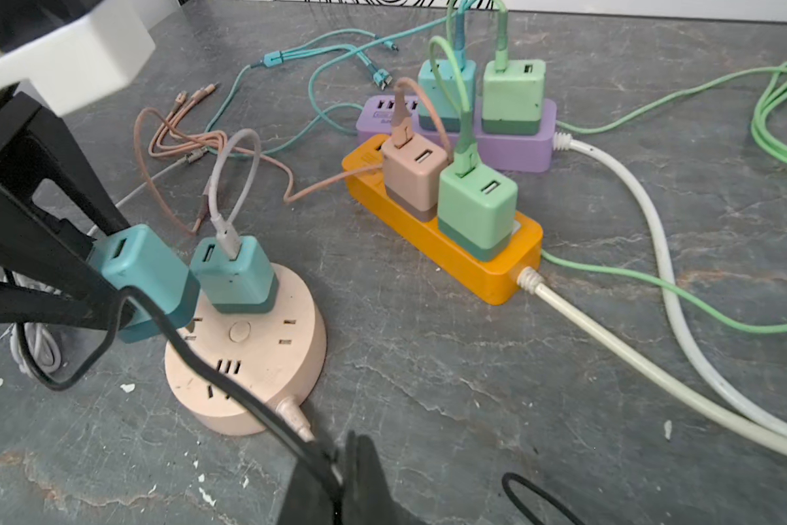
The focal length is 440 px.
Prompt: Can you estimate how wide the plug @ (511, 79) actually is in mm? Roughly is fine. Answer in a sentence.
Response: The estimated width of the plug @ (511, 79) is 41 millimeters.

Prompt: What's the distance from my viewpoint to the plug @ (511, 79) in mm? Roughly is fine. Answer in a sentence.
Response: The camera is separated from the plug @ (511, 79) by 303 millimeters.

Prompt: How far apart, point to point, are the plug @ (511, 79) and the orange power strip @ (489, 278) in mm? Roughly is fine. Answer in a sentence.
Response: The segment joining the plug @ (511, 79) and the orange power strip @ (489, 278) has a length of 132 millimeters.

